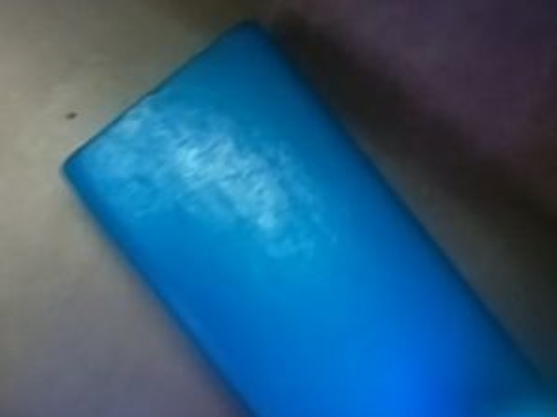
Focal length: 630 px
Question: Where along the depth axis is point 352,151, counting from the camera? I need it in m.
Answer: The camera is 0.079 m from point 352,151.

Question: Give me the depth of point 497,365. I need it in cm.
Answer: 7.8 cm.

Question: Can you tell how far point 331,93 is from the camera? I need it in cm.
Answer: Roughly 8.8 cm.

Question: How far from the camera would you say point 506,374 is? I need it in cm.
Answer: It's 7.8 cm away.

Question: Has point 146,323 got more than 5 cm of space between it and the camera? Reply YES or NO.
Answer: YES

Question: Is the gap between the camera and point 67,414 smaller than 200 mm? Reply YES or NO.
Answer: YES

